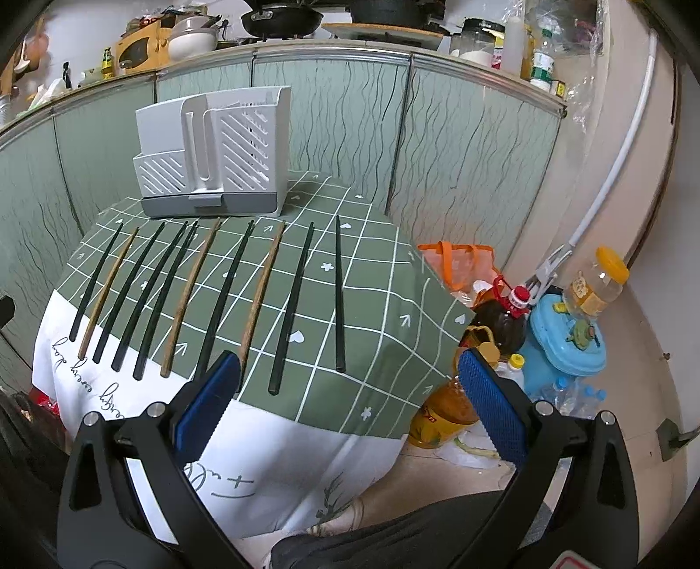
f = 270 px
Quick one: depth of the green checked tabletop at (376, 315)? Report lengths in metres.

Approximately 0.255 metres.

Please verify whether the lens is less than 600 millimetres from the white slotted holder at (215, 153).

Yes.

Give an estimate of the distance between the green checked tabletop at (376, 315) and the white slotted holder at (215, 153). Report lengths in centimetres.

It's about 29.1 centimetres.

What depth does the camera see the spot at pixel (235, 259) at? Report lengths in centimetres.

The camera is 28.8 centimetres from the spot at pixel (235, 259).

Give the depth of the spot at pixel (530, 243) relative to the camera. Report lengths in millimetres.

I'd say 654 millimetres.

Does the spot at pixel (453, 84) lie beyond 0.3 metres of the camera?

Yes.

